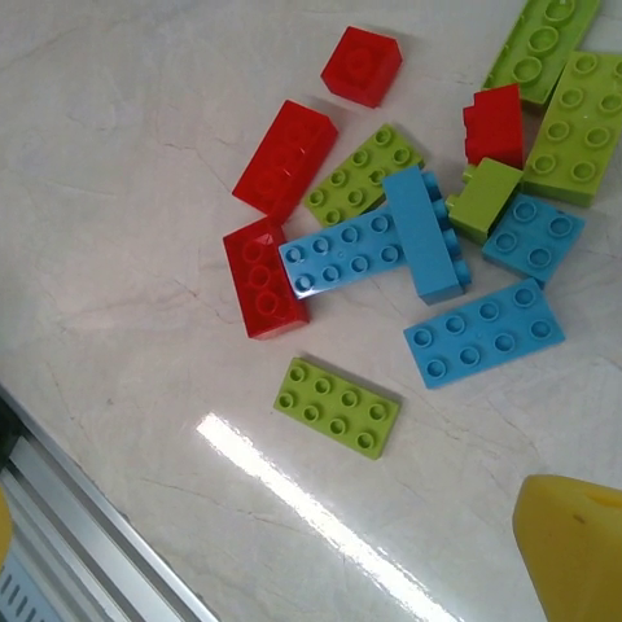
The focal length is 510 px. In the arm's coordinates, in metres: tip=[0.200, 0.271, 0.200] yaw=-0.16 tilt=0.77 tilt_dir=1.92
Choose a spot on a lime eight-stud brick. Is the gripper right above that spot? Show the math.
Lime eight-stud brick: at (349, 414)
Going straight down, the gripper lands at: (417, 445)
Gap right in the image ≈ -0.033 m
Gap up in the image ≈ 0.017 m
Image right, in the arm's axes = (cos(yaw), sin(yaw)) = (cos(-0.16), sin(-0.16)) = (0.987, -0.159)
Image up, in the arm's axes = (-sin(yaw), cos(yaw)) = (0.159, 0.987)
Move = gap right × image right + gap up × image up = -0.033 × (0.987, -0.159) + 0.017 × (0.159, 0.987) = (-0.030, 0.022) m
Goal = tip + move = (0.200, 0.271) + (-0.030, 0.022) = (0.170, 0.293) m
Length of the move = √((-0.030)² + 0.022²) = 0.037 m
Lined up (within 0.02 m)? 0.037 ≥ 0.02, so no
